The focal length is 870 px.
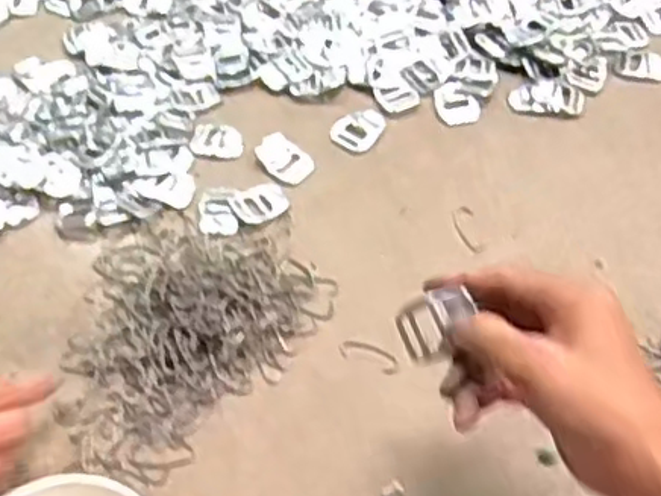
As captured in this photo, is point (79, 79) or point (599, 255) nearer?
point (599, 255)

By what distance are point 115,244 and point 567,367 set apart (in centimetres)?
33.7

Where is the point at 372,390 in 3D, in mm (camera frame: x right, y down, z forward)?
(24, 83, 512)

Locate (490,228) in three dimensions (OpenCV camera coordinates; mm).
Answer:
(107, -13, 576)

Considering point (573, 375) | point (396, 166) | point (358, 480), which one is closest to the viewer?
point (573, 375)

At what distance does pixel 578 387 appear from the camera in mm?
350

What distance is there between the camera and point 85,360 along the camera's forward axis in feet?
1.744

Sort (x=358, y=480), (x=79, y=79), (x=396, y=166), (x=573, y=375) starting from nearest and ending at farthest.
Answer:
1. (x=573, y=375)
2. (x=358, y=480)
3. (x=396, y=166)
4. (x=79, y=79)

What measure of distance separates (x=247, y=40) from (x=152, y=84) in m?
0.085

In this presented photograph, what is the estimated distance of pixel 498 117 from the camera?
0.639 meters

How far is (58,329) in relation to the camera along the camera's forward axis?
0.550 metres

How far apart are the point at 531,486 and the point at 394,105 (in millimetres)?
300

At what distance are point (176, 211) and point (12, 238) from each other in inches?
4.42

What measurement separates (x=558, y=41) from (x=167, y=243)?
0.335 m

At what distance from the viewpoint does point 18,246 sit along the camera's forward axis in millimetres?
591

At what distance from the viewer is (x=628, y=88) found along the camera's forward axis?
646mm

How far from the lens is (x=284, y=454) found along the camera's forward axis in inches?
19.42

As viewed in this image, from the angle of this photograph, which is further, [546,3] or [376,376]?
[546,3]

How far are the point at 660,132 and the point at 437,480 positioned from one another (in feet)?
1.029

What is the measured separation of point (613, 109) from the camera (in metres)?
0.638

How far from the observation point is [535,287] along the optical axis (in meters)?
0.395

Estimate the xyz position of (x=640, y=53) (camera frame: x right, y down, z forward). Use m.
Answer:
(0.241, -0.151, 0.665)

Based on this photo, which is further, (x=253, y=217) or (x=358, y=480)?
(x=253, y=217)
